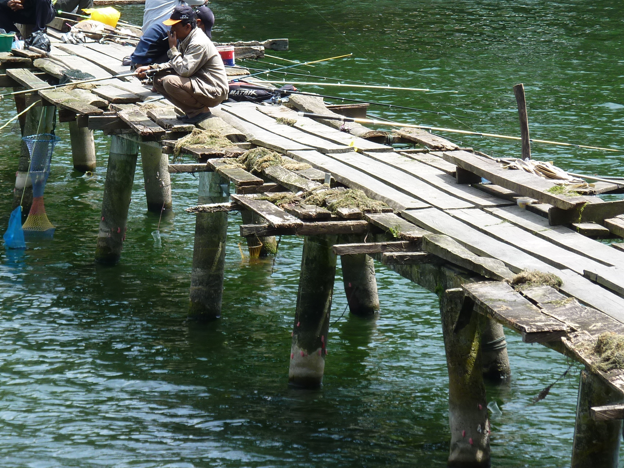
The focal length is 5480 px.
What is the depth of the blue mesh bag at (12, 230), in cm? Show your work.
Edge pixels: (17, 206), (22, 249)
Real span ≈ 32.6 cm
Span in pixels = √((22 - 17)² + (249 - 206)²) = 43 px
Depth = focal length × real span / span in pixels = 5480 × 32.6 / 43 = 4154.6 cm
